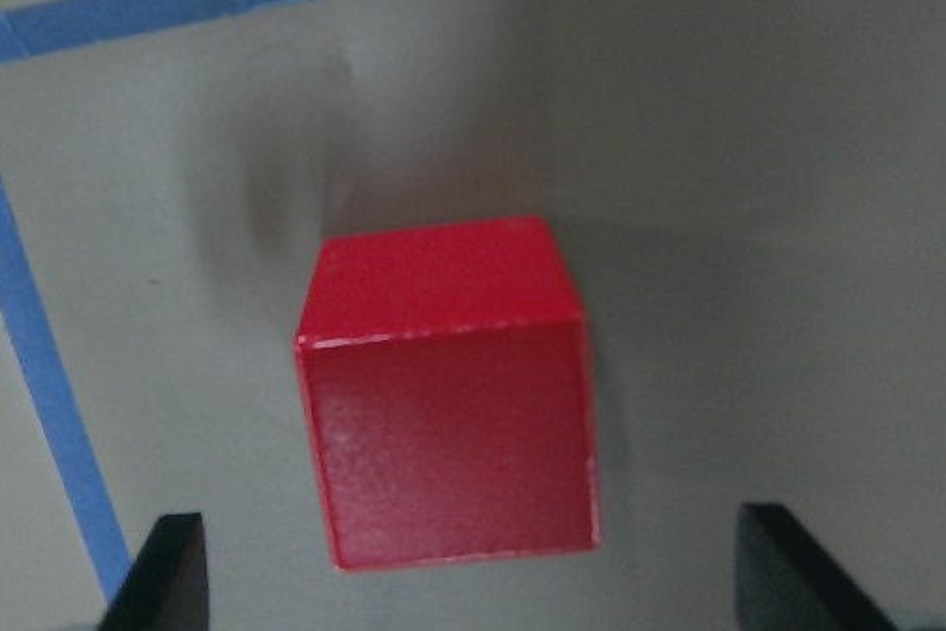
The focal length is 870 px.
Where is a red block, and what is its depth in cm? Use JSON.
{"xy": [440, 335], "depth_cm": 14.5}
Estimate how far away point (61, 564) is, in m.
0.22
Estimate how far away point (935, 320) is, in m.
0.20
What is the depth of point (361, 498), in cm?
15.4
